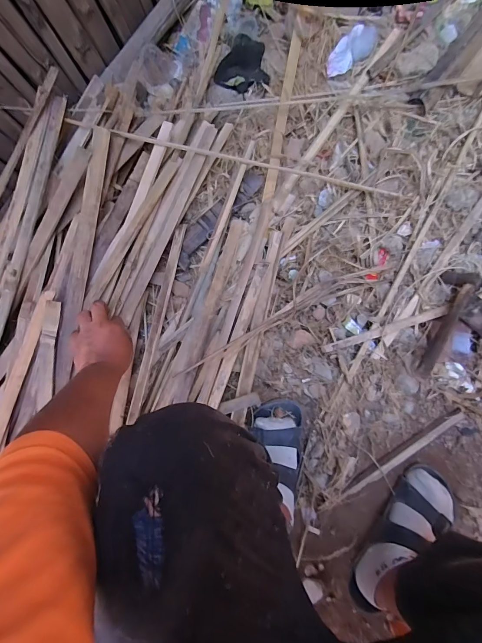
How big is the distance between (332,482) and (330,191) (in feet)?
1.827

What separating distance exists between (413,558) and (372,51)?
3.133 ft

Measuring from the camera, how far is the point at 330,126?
685 mm

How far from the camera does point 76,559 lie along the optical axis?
0.249m

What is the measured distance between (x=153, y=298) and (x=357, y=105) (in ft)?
1.903

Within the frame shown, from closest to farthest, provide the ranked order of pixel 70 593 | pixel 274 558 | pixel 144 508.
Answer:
1. pixel 70 593
2. pixel 144 508
3. pixel 274 558

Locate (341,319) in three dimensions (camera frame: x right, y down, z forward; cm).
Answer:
(19.8, -0.5, 65.7)

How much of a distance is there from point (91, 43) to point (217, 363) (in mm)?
686

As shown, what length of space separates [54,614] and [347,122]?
83.2 centimetres

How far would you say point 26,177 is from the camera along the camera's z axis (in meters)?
0.600

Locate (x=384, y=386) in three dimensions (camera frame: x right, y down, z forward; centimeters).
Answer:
(27.0, 12.3, 62.2)

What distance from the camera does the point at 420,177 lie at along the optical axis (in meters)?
0.648

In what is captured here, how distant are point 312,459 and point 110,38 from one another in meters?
0.941

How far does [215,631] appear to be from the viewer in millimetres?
267

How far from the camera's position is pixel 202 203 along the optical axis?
2.342ft

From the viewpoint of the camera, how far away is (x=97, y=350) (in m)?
0.527

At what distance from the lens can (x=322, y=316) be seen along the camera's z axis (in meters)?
0.675

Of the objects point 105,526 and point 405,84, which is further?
point 405,84

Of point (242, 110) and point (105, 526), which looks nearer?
point (105, 526)

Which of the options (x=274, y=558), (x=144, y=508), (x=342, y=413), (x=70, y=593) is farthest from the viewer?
(x=342, y=413)

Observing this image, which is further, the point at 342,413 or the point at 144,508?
the point at 342,413

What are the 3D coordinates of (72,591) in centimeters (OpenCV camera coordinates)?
(-11.5, 18.4, 22.7)

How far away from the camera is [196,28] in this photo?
0.767 metres
